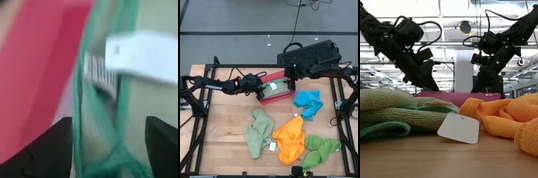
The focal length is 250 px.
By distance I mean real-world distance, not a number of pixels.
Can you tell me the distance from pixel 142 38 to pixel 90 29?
0.04 m

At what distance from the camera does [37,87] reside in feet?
0.72

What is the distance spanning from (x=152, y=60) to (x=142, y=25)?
30mm

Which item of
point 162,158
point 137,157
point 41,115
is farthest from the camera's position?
point 41,115

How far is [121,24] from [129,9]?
0.01 meters

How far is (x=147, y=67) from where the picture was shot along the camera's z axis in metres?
0.14

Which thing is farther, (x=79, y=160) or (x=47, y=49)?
(x=47, y=49)

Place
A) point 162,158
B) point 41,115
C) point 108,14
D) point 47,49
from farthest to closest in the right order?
point 47,49
point 41,115
point 108,14
point 162,158

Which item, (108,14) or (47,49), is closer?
(108,14)

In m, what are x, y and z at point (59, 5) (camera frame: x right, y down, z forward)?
(-0.032, -0.091, 0.264)

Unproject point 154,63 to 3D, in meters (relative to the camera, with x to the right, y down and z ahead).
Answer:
(0.039, -0.015, 0.145)

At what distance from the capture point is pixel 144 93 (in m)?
0.14

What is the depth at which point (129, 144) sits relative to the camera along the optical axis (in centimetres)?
12.4

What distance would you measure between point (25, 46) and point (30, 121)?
0.07 meters

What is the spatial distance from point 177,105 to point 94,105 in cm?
4.8

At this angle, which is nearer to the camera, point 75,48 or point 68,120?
point 68,120

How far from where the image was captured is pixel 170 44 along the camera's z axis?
153mm

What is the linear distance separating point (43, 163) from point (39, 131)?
13.5 cm

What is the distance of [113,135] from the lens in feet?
0.41

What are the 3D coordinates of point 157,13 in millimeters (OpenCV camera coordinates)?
(47, -52, 167)

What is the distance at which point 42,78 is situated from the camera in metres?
0.22

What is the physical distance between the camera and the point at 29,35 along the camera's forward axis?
0.738ft

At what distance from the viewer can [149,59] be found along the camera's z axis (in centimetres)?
14.5
